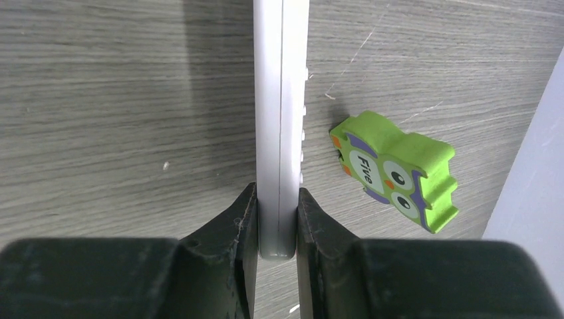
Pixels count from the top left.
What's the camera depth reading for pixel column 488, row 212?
35.5 centimeters.

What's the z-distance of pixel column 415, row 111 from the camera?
20.9 centimeters.

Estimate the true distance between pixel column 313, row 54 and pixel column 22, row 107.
12.6 centimeters.

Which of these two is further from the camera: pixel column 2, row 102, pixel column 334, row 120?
Pixel column 334, row 120.

